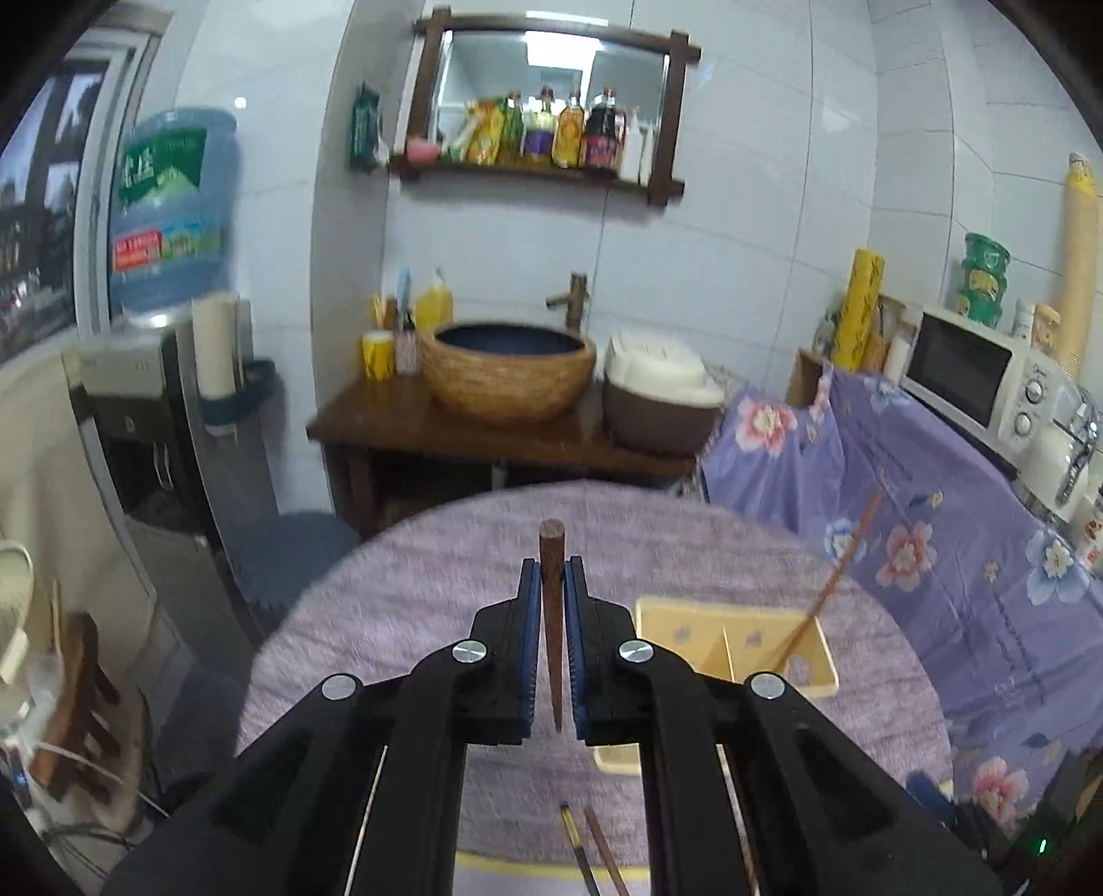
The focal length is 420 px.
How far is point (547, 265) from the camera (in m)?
1.049
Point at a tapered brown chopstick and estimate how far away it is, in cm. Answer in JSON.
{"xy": [553, 586], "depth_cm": 13.0}
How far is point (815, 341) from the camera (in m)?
1.138
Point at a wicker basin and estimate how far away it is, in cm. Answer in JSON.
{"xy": [491, 371], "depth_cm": 74.9}
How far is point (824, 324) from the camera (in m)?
1.089
